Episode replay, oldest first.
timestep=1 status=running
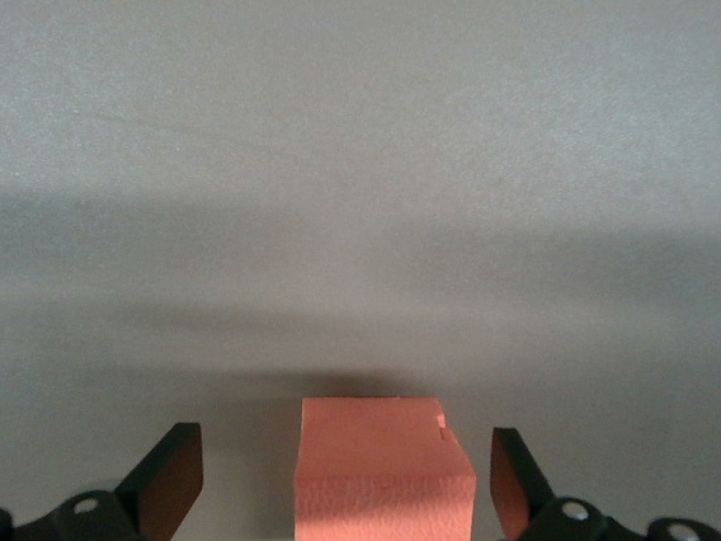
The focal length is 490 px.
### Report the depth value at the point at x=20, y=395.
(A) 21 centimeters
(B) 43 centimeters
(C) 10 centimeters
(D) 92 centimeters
(A) 21 centimeters

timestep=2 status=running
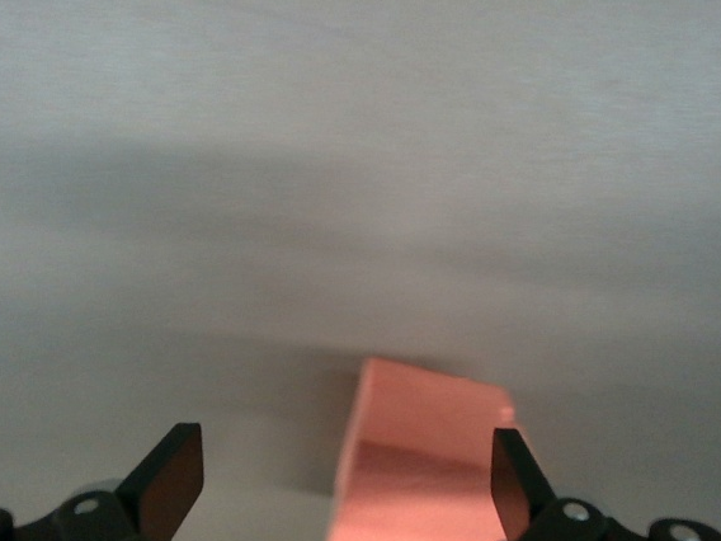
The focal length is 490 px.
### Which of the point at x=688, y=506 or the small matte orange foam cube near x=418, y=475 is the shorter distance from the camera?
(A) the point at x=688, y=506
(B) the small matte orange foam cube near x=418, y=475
(B) the small matte orange foam cube near x=418, y=475

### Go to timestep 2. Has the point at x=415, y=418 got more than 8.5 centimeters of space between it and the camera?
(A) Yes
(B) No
(A) Yes

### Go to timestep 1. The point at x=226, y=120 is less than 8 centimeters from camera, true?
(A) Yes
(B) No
(B) No

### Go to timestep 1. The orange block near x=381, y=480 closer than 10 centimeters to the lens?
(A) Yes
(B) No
(B) No

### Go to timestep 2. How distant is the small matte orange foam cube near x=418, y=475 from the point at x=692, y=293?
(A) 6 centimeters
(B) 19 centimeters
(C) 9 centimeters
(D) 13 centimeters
(D) 13 centimeters

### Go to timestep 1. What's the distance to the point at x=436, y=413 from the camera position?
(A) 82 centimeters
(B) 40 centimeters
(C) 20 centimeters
(C) 20 centimeters

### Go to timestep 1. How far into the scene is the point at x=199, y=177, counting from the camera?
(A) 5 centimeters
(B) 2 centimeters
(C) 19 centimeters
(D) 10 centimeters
(C) 19 centimeters

